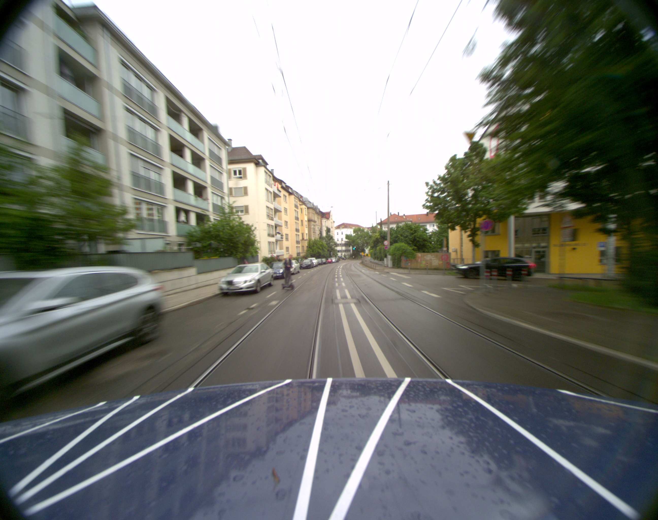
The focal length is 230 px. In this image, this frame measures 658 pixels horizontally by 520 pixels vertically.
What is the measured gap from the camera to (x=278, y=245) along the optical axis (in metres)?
44.1

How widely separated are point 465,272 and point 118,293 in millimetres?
18984

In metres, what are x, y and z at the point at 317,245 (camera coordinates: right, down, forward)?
(-3.33, -4.63, 62.78)

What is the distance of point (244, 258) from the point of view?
2381cm

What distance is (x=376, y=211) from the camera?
178 feet

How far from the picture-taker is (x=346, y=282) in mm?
15836

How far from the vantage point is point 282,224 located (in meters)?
44.0

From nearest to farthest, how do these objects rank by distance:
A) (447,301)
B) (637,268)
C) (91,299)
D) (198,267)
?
1. (91,299)
2. (637,268)
3. (447,301)
4. (198,267)

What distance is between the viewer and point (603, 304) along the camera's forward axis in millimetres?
7309

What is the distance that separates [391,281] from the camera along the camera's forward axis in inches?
616

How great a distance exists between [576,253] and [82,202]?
115 ft

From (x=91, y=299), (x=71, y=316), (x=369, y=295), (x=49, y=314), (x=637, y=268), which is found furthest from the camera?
(x=369, y=295)

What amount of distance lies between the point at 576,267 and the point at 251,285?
29.6 m

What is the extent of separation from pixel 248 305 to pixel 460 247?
31008 millimetres

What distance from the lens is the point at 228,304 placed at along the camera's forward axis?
950 cm

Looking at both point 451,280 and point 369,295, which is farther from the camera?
point 451,280

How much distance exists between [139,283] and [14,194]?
6.89 m

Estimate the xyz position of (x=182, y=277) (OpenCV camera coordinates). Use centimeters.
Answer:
(-788, 81, 1236)

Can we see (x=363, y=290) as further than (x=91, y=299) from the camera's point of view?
Yes

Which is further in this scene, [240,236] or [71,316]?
[240,236]

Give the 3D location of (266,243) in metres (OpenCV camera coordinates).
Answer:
(-9.89, -2.87, 35.57)

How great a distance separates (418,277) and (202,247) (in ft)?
58.6

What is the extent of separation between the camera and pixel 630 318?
5624mm
